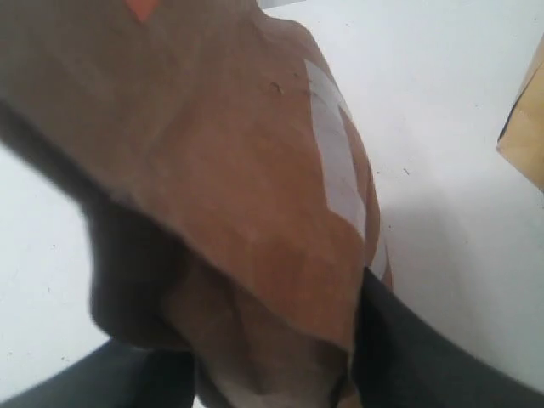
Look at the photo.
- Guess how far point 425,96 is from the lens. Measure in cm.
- 30.9 centimeters
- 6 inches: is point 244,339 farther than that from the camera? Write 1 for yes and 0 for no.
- 0
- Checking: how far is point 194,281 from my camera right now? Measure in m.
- 0.064 meters
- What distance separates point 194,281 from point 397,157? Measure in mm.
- 228 millimeters
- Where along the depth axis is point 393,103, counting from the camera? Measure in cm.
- 30.9 centimeters
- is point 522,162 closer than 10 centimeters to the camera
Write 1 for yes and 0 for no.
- 0
